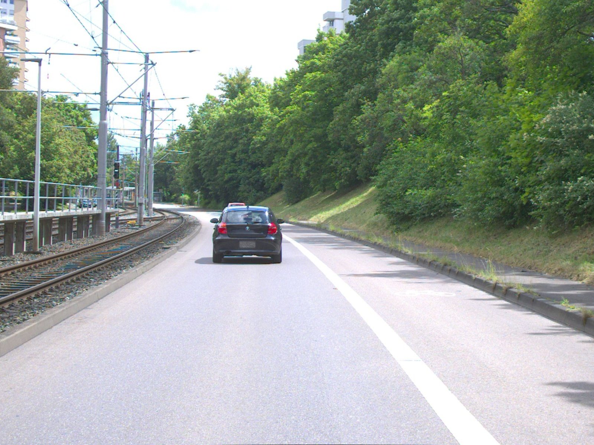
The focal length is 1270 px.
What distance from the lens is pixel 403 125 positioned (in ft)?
174

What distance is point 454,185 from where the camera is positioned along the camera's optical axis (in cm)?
4255

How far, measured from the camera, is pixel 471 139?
4028cm

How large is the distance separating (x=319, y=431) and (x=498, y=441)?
1208mm

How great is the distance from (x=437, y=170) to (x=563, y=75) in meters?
12.4

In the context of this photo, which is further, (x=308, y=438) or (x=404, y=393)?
(x=404, y=393)

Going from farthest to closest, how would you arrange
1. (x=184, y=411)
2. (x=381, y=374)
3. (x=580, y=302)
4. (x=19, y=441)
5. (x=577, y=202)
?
(x=577, y=202), (x=580, y=302), (x=381, y=374), (x=184, y=411), (x=19, y=441)

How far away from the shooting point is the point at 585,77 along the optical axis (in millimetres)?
30912

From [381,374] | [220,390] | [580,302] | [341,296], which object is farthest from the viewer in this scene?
[341,296]

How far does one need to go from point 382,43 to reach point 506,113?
4222 cm

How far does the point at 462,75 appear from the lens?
4346 cm

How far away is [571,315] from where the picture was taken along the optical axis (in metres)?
16.3

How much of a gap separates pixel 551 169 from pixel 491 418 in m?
19.3

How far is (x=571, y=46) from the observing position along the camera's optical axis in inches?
1091

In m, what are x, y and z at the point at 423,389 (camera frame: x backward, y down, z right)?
(-10.55, 1.37, 1.05)

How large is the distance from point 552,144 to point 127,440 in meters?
22.3

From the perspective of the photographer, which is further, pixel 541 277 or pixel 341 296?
pixel 541 277

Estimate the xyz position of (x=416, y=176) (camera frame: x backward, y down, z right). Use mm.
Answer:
(-48450, -1731, 4557)

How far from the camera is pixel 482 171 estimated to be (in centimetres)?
3555

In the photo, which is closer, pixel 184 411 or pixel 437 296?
pixel 184 411

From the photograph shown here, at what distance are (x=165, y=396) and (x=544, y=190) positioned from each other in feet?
67.4

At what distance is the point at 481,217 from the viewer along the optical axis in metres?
36.8

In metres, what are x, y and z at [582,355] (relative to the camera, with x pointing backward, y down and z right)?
(-12.91, 1.34, 2.91)
